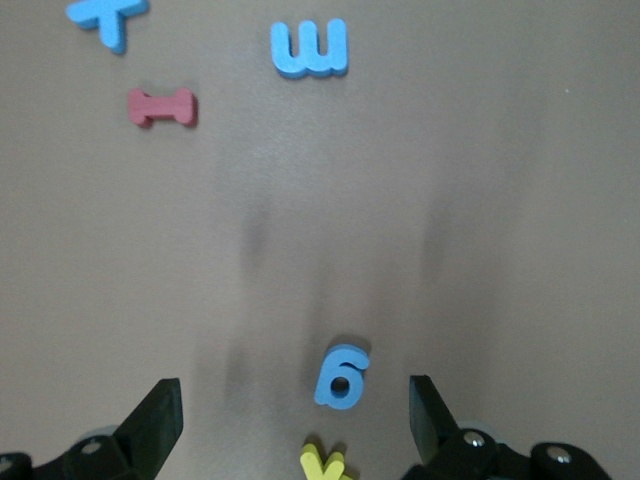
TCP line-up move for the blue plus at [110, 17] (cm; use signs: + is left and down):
+9.1, -16.5
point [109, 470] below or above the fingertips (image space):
below
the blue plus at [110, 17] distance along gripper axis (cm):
4.2
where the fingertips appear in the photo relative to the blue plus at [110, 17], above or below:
below
